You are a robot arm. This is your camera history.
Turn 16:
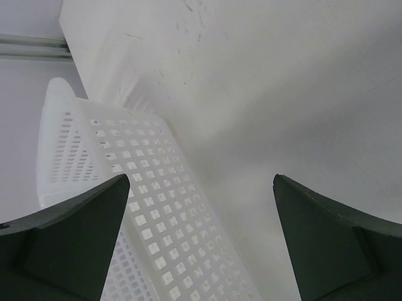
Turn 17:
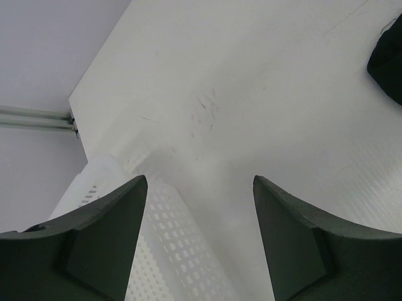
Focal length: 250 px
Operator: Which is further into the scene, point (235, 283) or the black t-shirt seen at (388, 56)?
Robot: The more distant is point (235, 283).
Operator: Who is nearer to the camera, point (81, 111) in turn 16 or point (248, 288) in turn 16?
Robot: Point (81, 111) in turn 16 sits closer.
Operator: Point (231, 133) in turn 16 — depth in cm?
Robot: It's 21.1 cm away.
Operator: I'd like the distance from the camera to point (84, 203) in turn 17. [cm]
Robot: I'd estimate 28.6 cm.
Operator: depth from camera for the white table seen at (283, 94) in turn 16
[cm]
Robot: The depth is 17.1 cm.
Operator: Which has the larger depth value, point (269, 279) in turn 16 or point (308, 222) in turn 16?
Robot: Point (269, 279) in turn 16 is more distant.
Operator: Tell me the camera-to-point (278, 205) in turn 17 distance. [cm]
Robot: Approximately 10.5 cm.
